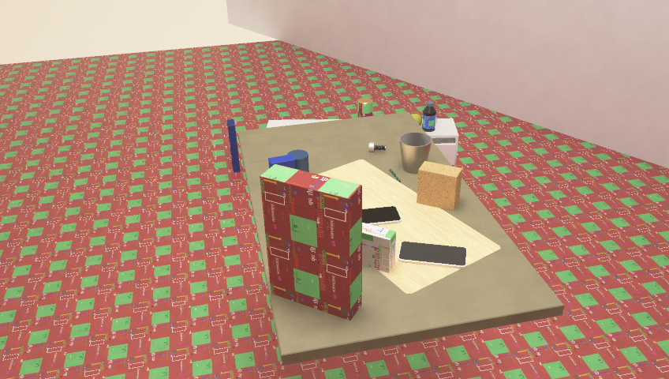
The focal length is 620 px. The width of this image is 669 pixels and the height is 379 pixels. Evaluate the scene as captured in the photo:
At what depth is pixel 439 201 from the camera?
61.04 inches

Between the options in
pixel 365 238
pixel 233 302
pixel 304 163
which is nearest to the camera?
pixel 365 238

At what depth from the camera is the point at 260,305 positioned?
2.660 m

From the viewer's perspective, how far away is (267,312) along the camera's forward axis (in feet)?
8.597

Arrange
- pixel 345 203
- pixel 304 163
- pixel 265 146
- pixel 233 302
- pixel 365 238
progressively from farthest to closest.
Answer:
1. pixel 233 302
2. pixel 265 146
3. pixel 304 163
4. pixel 365 238
5. pixel 345 203

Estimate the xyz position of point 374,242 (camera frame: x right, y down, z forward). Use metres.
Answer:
(0.085, 0.112, 1.317)

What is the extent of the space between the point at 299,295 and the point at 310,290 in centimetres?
3.7

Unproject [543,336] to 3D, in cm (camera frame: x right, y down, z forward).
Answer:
(83.4, 58.8, 246.2)

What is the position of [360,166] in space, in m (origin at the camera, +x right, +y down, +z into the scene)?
(0.073, -0.064, 1.753)

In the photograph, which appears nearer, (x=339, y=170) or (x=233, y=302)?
(x=339, y=170)

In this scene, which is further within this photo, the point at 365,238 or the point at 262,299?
the point at 262,299

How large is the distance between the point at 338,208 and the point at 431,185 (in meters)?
0.505

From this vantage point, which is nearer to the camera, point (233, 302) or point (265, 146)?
point (265, 146)

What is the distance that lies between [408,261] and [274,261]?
1.025 feet

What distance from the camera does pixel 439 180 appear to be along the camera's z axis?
1.520 meters

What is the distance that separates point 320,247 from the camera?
1159mm

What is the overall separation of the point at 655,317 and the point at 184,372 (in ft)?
6.270

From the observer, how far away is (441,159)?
1780mm

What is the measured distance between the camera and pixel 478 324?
1.218 meters

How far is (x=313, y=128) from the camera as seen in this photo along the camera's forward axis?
198.1 centimetres

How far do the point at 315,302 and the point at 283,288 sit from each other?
76 mm

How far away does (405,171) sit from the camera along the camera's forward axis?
1725 mm

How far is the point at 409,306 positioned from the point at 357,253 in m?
0.179
